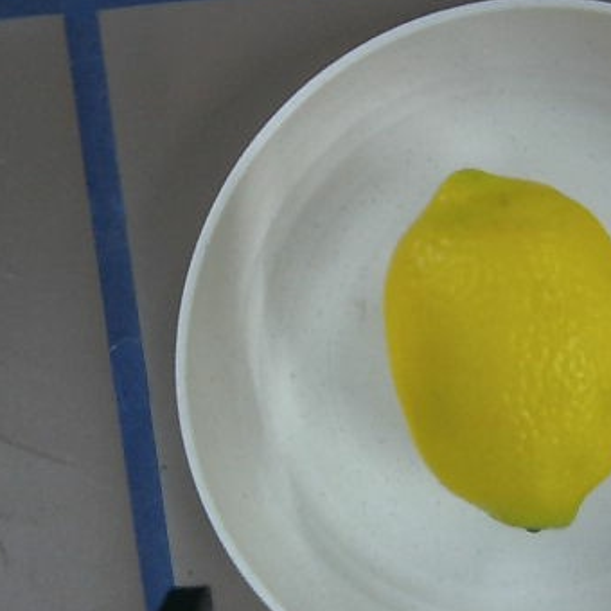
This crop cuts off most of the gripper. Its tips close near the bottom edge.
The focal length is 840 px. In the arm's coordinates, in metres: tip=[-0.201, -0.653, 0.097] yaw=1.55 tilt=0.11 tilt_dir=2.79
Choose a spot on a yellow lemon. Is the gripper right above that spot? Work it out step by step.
Yellow lemon: at (514, 326)
Spot straight below the gripper: (430, 490)
Error right in the picture: about 0.016 m
Error up in the picture: about 0.051 m
Picture right, in the arm's axes = (cos(yaw), sin(yaw)) = (cos(1.55), sin(1.55)) = (0.021, 1.000)
Picture up, in the arm's axes = (-sin(yaw), cos(yaw)) = (-1.000, 0.021)
Move = error right * picture right + error up * picture up = 0.016 * (0.021, 1.000) + 0.051 * (-1.000, 0.021) = (-0.051, 0.017) m
Target = tip + move = (-0.201, -0.653) + (-0.051, 0.017) = (-0.252, -0.636) m
Length of the move = sqrt((-0.051)^2 + 0.017^2) = 0.054 m
Lined up (within 0.02 m)? 0.054 >= 0.02, so no
